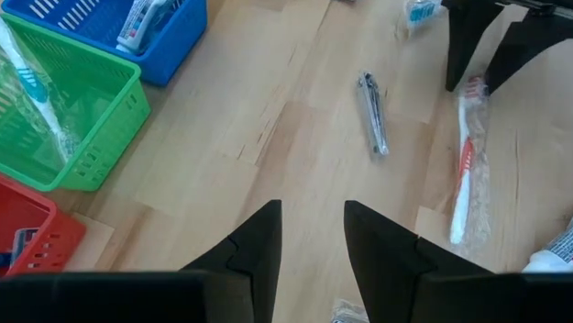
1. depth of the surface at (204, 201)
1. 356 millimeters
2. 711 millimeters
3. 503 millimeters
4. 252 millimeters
4.
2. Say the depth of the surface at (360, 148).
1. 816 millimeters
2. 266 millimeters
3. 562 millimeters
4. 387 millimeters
2.
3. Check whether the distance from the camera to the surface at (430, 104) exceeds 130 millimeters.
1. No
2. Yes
2.
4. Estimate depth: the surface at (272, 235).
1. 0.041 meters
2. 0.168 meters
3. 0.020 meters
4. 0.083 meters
4.
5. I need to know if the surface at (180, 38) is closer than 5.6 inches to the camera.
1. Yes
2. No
2.
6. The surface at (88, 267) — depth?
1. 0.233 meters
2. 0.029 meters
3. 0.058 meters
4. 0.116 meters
1.
